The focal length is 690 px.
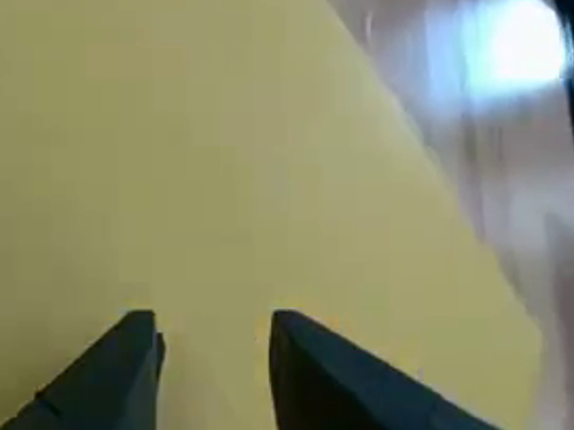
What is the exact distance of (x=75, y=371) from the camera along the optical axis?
0.078 m

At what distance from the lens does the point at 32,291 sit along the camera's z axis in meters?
0.111

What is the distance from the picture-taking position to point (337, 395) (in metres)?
0.080

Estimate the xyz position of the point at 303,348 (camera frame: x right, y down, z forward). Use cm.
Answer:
(0.2, 1.8, 9.2)

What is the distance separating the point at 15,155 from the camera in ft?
0.378

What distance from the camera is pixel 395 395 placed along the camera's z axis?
3.10 inches

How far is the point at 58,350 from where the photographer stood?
4.39 inches

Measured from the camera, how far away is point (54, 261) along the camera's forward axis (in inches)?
4.56

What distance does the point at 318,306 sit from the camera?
0.169 meters

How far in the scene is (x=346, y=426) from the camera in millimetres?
78
